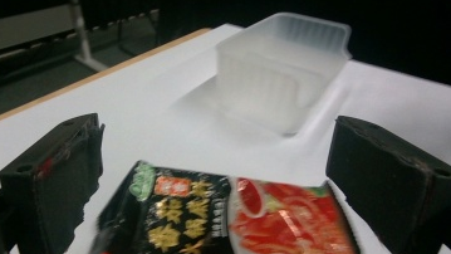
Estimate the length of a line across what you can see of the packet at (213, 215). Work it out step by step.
Real size ≈ 21.1 cm
Opposite edges: (99, 215), (343, 215)
Size in pixels = 343 − 99 = 244 px
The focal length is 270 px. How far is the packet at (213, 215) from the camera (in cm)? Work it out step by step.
Depth = focal length × real size ÷ size in pixels = 270 × 21.1 ÷ 244 = 23.3 cm
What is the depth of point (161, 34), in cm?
178.6
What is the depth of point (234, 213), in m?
0.24
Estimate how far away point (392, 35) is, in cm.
60.3
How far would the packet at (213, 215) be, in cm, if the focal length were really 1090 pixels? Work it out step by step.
Depth = focal length × real size ÷ size in pixels = 1090 × 21.1 ÷ 244 = 94.3 cm
